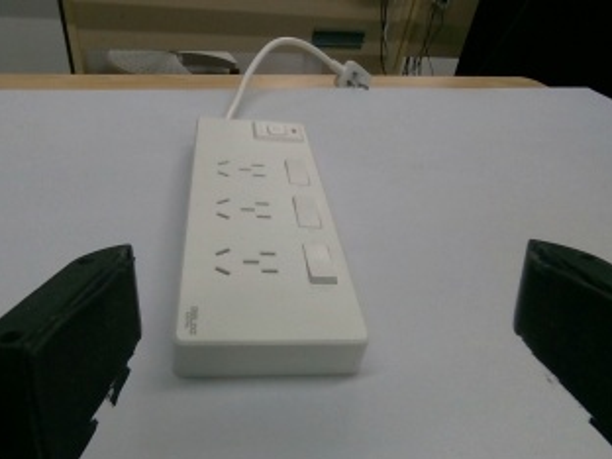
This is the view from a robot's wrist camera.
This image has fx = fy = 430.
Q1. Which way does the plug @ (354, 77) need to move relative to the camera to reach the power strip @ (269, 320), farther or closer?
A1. Closer.

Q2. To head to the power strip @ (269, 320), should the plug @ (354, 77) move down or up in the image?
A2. Down.

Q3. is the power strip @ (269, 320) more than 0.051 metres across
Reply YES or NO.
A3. YES.

